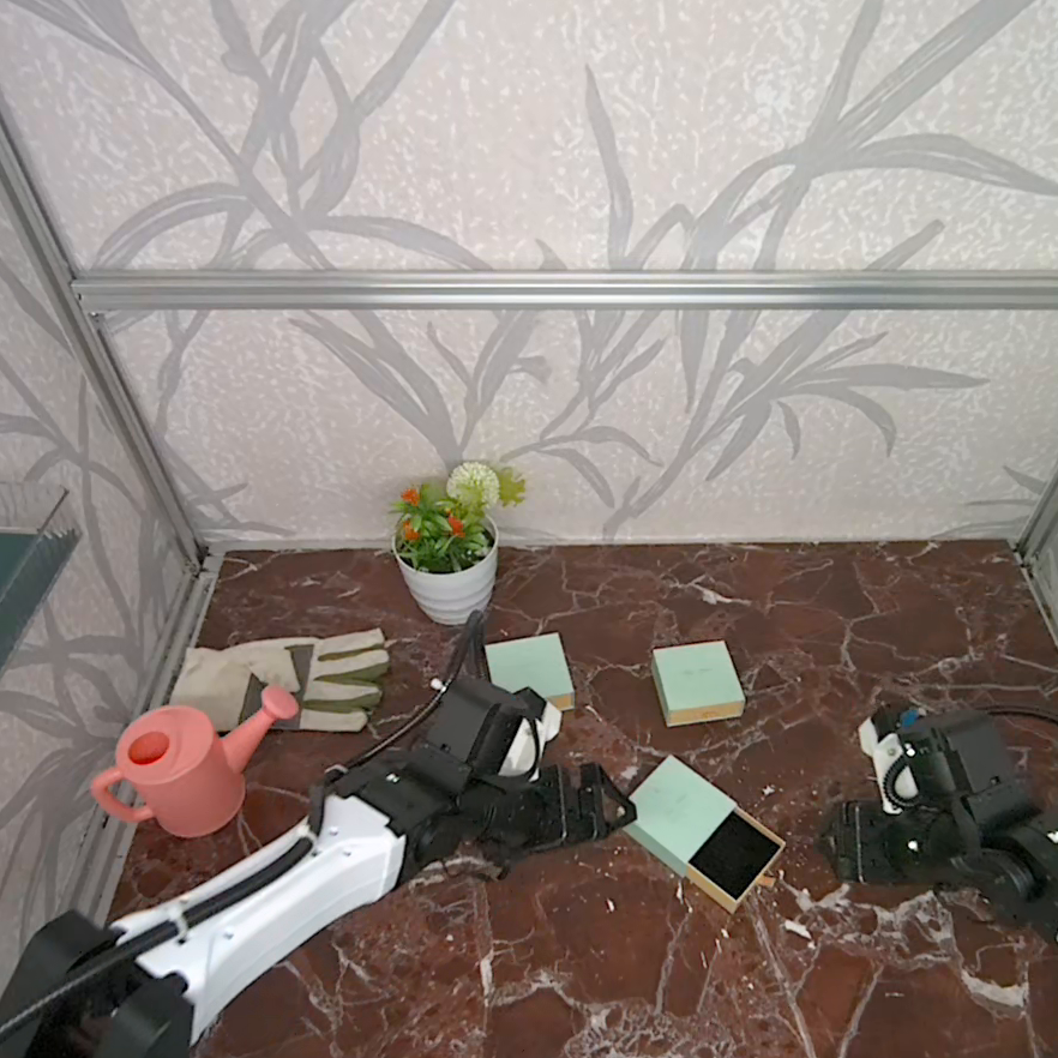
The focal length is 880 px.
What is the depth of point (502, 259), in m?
0.958
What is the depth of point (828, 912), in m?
0.903
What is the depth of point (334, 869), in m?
0.543
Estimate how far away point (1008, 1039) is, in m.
0.836
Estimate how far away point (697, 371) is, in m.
1.070
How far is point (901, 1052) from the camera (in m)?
0.821
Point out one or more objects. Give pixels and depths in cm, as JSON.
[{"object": "mint jewelry box", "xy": [698, 684], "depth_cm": 105.5}, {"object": "beige gardening gloves", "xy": [335, 680], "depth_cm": 108.4}, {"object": "pink watering can", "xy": [174, 769], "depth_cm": 87.9}, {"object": "potted plant white pot", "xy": [464, 595], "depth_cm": 110.0}]
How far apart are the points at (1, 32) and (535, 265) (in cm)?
51.8
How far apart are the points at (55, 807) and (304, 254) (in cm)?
65.0
